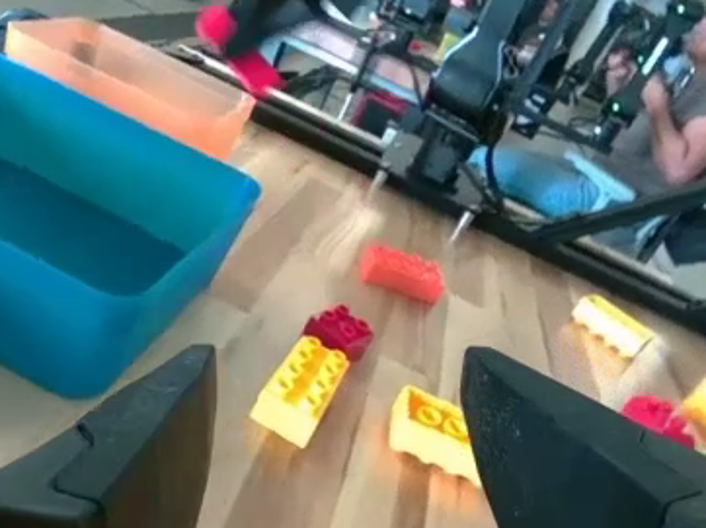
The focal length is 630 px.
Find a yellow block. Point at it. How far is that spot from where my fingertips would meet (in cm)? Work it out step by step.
Where the fingertips would meet: pixel (351, 379), depth ≈ 11.0 cm
Yellow block: pixel (295, 398), depth ≈ 31.6 cm
Forward = object depth - fingertip depth = 31.6 - 11.0 = 20.6 cm
Right of the fingertips ≈ -0.9 cm
Down from the fingertips ≈ 4.5 cm
Distance = √(forward² + right² + down²) = √(20.6² + (-0.9)² + 4.5²) = 21.1 cm
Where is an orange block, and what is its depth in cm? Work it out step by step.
Position in the image: (398, 271)
Opposite edges: (360, 258), (444, 286)
Size in pixels = √((444 - 360)² + (286 - 258)²) = 89 px
Real size ≈ 6.9 cm
Depth = focal length · real size / size in pixels = 630 · 6.9 / 89 = 48.8 cm
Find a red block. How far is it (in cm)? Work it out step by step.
Position in the image: (334, 328)
Opposite edges: (317, 316), (368, 344)
Size in pixels = √((368 - 317)² + (344 - 316)²) = 58 px
Real size ≈ 3.6 cm
Depth = focal length · real size / size in pixels = 630 · 3.6 / 58 = 39.1 cm
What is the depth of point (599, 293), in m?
0.688
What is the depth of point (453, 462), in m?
0.333
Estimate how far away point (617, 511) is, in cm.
6.5
